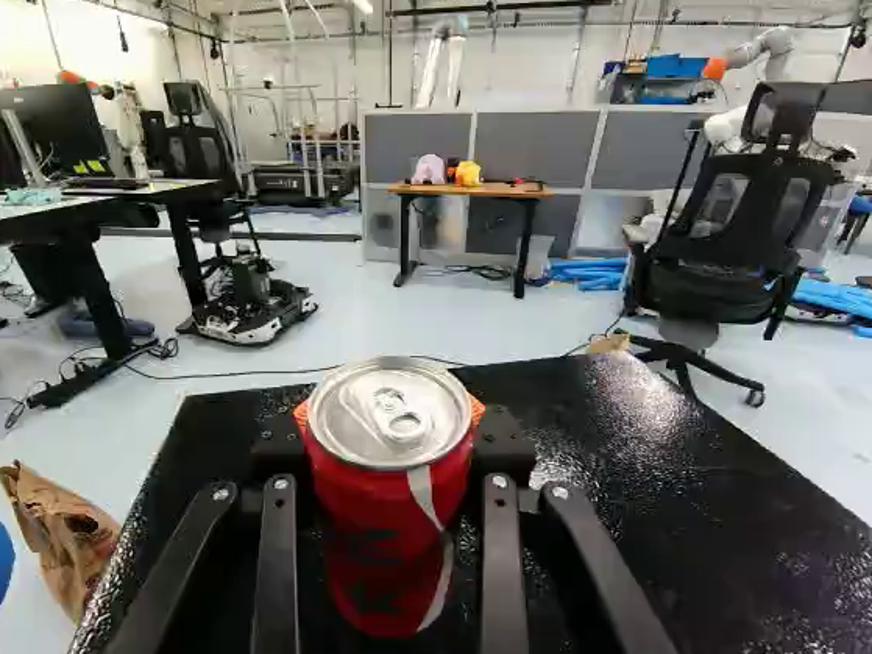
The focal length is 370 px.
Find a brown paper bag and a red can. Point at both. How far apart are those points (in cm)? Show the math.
Brown paper bag: at (72, 534), depth: about 74.0 cm
Red can: at (389, 423), depth: about 12.9 cm
Difference in the image plane: about 74.7 cm
Depth difference = 74.0 - 12.9 = 61.1 cm
Straight-line distance = sqrt(difference in the image plane^2 + depth difference^2) = sqrt(74.7^2 + 61.1^2) = 96.5 cm
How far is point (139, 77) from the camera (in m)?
6.625
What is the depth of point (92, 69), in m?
6.038
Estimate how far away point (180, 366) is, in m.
1.835
